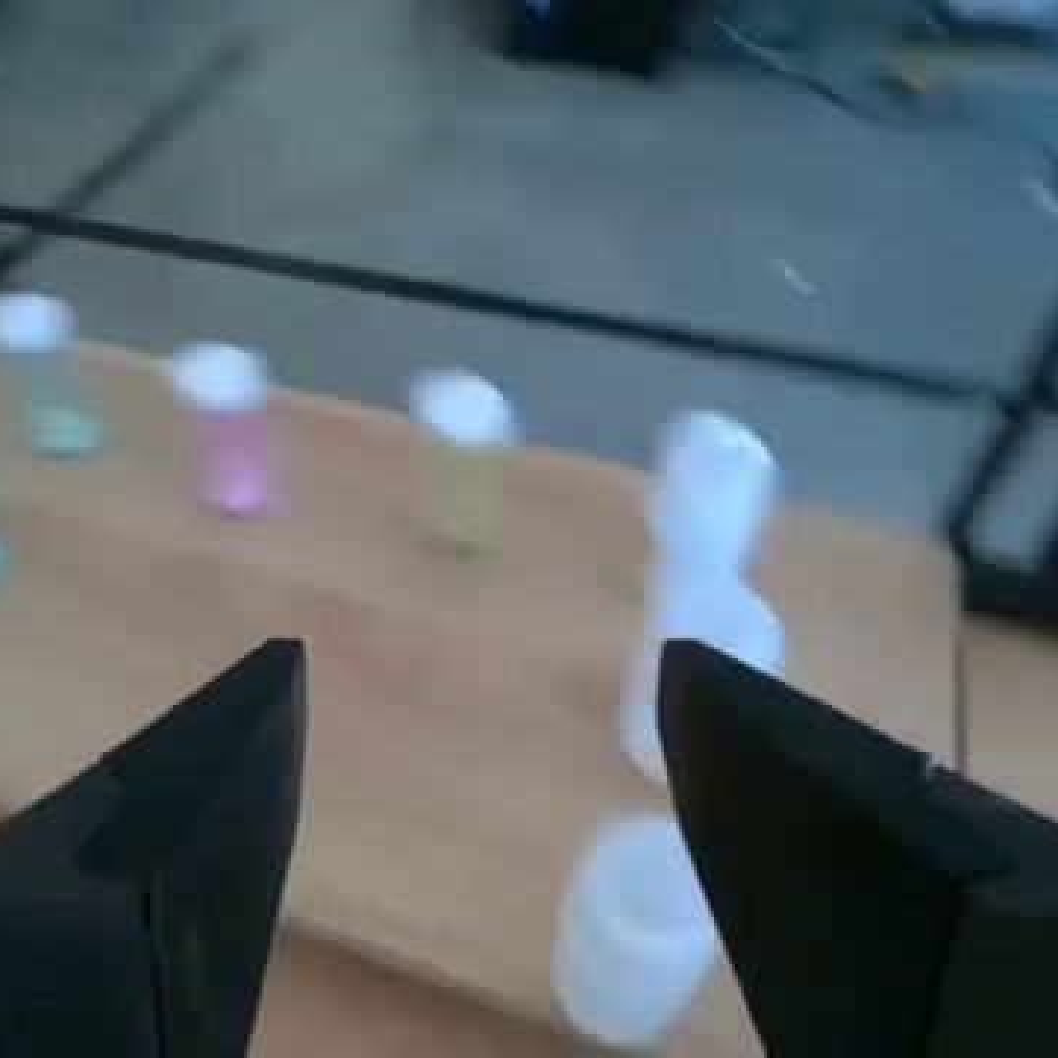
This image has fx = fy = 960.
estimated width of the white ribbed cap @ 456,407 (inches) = 1.2
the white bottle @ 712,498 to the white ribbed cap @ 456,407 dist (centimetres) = 8.0
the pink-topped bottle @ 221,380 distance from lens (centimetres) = 30.7
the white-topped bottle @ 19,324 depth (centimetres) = 33.2
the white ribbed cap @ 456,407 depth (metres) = 0.292
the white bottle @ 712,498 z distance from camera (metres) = 0.275
